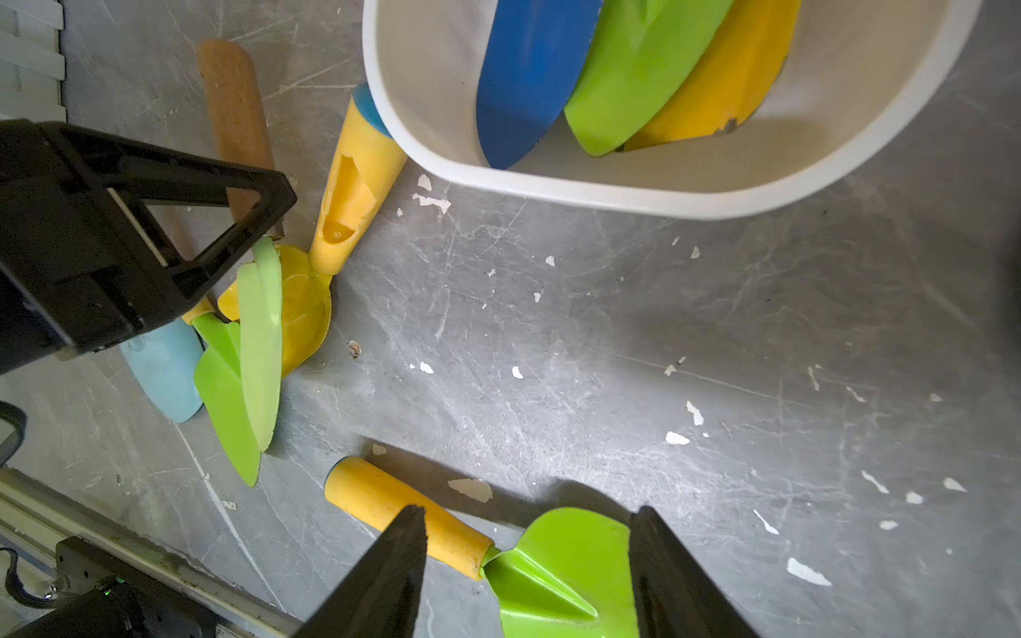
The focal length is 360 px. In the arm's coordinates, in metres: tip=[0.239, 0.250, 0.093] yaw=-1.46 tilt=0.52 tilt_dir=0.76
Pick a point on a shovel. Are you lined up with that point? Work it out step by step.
Shovel: pixel (561, 579)
Spot straight below the gripper: (575, 419)
Offset right in the image ≈ -0.002 m
Offset up in the image ≈ -0.061 m
Image right, in the arm's axes = (cos(yaw), sin(yaw)) = (cos(-1.46), sin(-1.46)) = (0.111, -0.994)
Image up, in the arm's axes = (-sin(yaw), cos(yaw)) = (0.994, 0.111)
Move = offset right × image right + offset up × image up = -0.002 × (0.111, -0.994) + (-0.061) × (0.994, 0.111) = (-0.061, -0.005) m
Target = tip + move = (0.239, 0.250) + (-0.061, -0.005) = (0.178, 0.245) m
Length of the move = √((-0.061)² + (-0.005)²) = 0.061 m
Lined up (within 0.02 m)? 0.061 ≥ 0.02, so no
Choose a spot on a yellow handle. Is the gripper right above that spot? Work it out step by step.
Yellow handle: pixel (370, 158)
Spot straight below the gripper: (575, 419)
Offset right in the image ≈ -0.076 m
Offset up in the image ≈ 0.109 m
Image right, in the arm's axes = (cos(yaw), sin(yaw)) = (cos(-1.46), sin(-1.46)) = (0.111, -0.994)
Image up, in the arm's axes = (-sin(yaw), cos(yaw)) = (0.994, 0.111)
Move = offset right × image right + offset up × image up = -0.076 × (0.111, -0.994) + 0.109 × (0.994, 0.111) = (0.100, 0.088) m
Target = tip + move = (0.239, 0.250) + (0.100, 0.088) = (0.339, 0.338) m
Length of the move = √(0.100² + 0.088²) = 0.133 m
Lined up (within 0.02 m)? 0.133 ≥ 0.02, so no
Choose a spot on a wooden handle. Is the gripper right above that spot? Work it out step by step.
Wooden handle: pixel (232, 96)
Spot straight below the gripper: (575, 419)
Offset right in the image ≈ -0.162 m
Offset up in the image ≈ 0.147 m
Image right, in the arm's axes = (cos(yaw), sin(yaw)) = (cos(-1.46), sin(-1.46)) = (0.111, -0.994)
Image up, in the arm's axes = (-sin(yaw), cos(yaw)) = (0.994, 0.111)
Move = offset right × image right + offset up × image up = -0.162 × (0.111, -0.994) + 0.147 × (0.994, 0.111) = (0.128, 0.177) m
Target = tip + move = (0.239, 0.250) + (0.128, 0.177) = (0.367, 0.427) m
Length of the move = √(0.128² + 0.177²) = 0.218 m
Lined up (within 0.02 m)? 0.218 ≥ 0.02, so no
